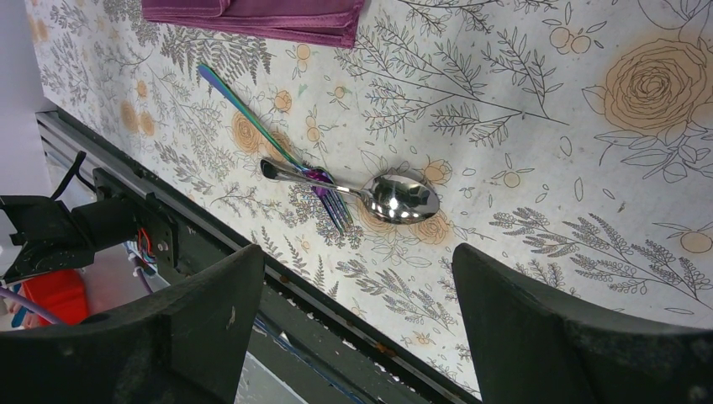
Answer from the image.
(1) Could you work out how far sideways the hand needs to shift to line up with the spoon? Reply in plain English.
Solution: Centering the tool tip on the spoon calls for a sideways translation of 1.2 inches to the right.
(2) How long is a straight line from the fingertips to the cloth at 315,21? Reply in plain English.
Solution: Right now, the cloth at 315,21 is 7.1 inches from the gripper tips.
(3) how far is the spoon in front of gripper along the direction its pointing
Reply in plain English.
Solution: In the gripper's forward direction, the gap from the tips to the spoon measures 3.2 inches.
